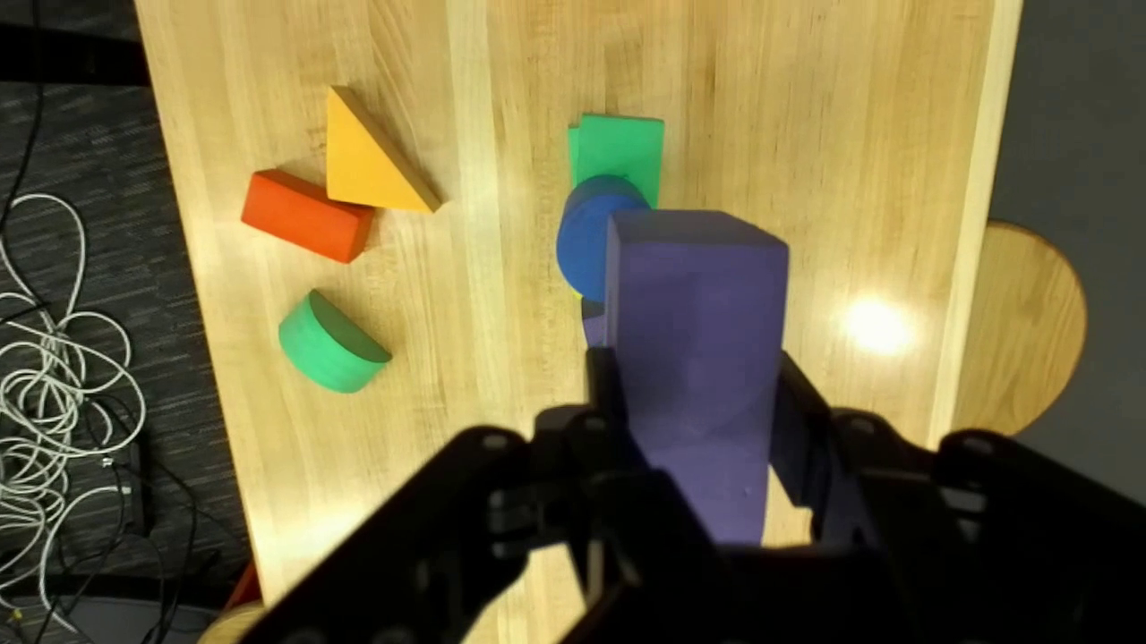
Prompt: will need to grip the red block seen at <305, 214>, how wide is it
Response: roughly 4.4 centimeters

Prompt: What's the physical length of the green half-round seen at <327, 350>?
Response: roughly 7.6 centimeters

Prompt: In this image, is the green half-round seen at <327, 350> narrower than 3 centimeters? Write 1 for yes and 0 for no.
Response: 0

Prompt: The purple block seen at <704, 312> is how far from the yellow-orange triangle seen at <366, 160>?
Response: roughly 34.9 centimeters

